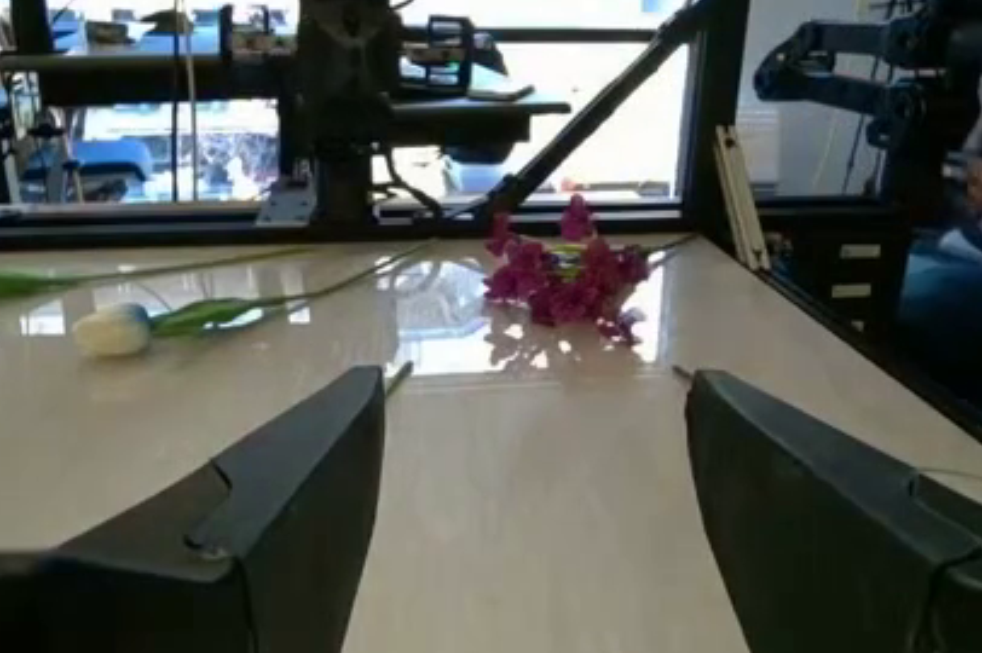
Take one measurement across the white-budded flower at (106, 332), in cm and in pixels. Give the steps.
Physical size ≈ 5.0 cm
Opposite edges: (73, 338), (150, 325)
Size in pixels = √((150 - 73)² + (338 - 325)²) = 78 px
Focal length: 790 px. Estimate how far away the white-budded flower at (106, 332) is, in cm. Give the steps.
Distance = focal length · physical size / size in pixels = 790 · 5.0 / 78 = 50.6 cm
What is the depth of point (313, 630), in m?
0.07
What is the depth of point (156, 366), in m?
0.52
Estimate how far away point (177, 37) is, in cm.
114.9
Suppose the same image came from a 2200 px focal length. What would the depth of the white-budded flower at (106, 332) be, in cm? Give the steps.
Distance = focal length · physical size / size in pixels = 2200 · 5.0 / 78 = 141.0 cm
